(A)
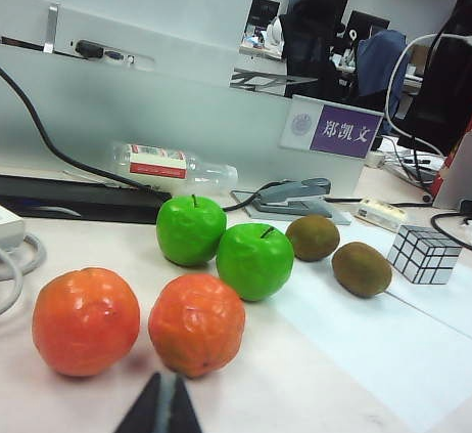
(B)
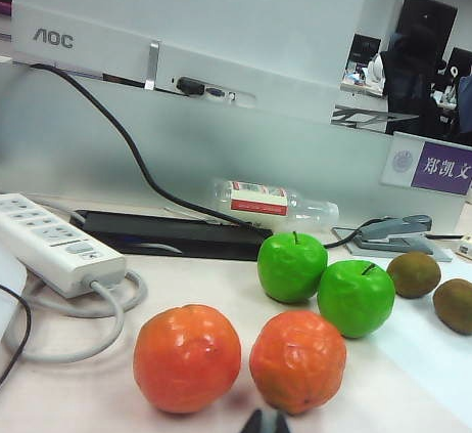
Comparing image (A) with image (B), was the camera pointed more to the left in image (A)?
no
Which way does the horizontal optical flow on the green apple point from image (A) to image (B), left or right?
right
